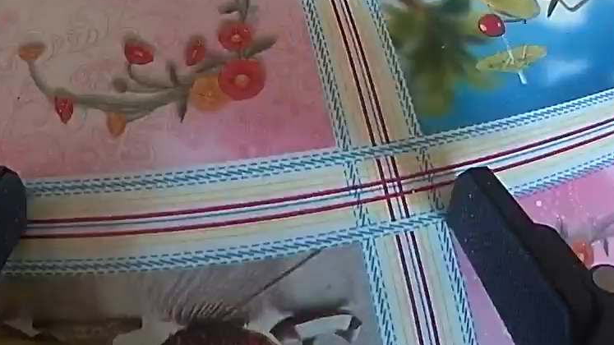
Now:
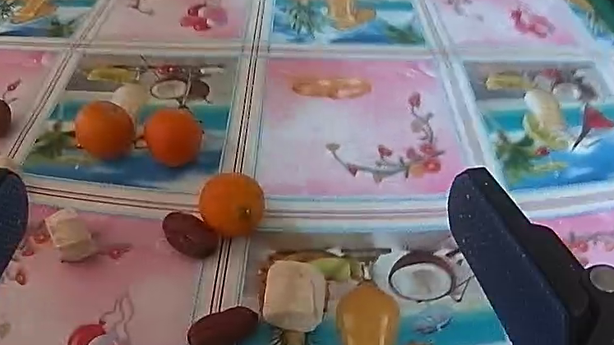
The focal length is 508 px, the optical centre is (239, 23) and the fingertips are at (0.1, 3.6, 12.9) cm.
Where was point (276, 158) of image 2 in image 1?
out of view
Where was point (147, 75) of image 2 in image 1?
out of view
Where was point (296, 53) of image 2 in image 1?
out of view
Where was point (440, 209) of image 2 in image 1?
[261, 204]
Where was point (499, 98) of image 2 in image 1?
out of view
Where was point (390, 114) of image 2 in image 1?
out of view
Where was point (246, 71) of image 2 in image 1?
out of view
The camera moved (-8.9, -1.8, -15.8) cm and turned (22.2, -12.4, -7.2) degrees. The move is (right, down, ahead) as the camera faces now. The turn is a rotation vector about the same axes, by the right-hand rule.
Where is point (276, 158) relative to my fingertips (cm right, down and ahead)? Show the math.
Match in image 1: out of view, so can't triangulate
Estimated depth: about 28.7 cm
Right of the camera: about 2.2 cm
Down from the camera: about 7.8 cm
From the fingertips = (right, down, depth) - fingertips = (2.2, 7.8, 28.7) - (0.1, 3.6, 12.9) = (2.1, 4.2, 15.8) cm
Would closing now pinch that exact spot? no
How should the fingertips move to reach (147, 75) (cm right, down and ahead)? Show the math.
Match in image 1: out of view, so can't triangulate
Estimated depth: about 35.8 cm
Right of the camera = (x - centre x) * depth / focal length = (147 - 239) * 35.8 / 508 = -6.5 cm
Down from the camera = (y - centre y) * depth / focal length = (75 - 23) * 35.8 / 508 = 3.7 cm
From the fingertips = (right, down, depth) - fingertips = (-6.5, 3.7, 35.8) - (0.1, 3.6, 12.9) = (-6.6, 0.1, 22.9) cm
Would closing now pinch that exact spot? no
